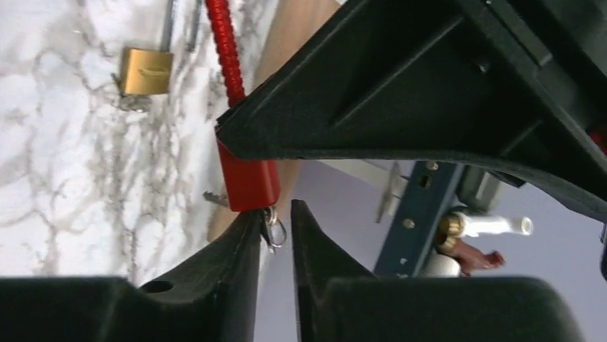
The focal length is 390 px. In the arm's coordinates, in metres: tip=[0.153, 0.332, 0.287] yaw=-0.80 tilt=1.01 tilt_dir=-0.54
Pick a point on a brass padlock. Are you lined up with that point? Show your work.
Brass padlock: pixel (146, 69)
Going straight down, the gripper lands: left of the image
Error right in the image: about 0.139 m
Error up in the image: about -0.071 m
Image right, in the arm's axes = (cos(yaw), sin(yaw)) = (cos(-0.80), sin(-0.80)) = (0.697, -0.717)
Image up, in the arm's axes = (-sin(yaw), cos(yaw)) = (0.717, 0.697)
Move = error right * image right + error up * image up = 0.139 * (0.697, -0.717) + (-0.071) * (0.717, 0.697) = (0.046, -0.149) m
Goal = tip + move = (0.153, 0.332) + (0.046, -0.149) = (0.199, 0.183) m
Length of the move = sqrt(0.046^2 + (-0.149)^2) = 0.156 m
Lined up (within 0.02 m)? 0.156 >= 0.02, so no
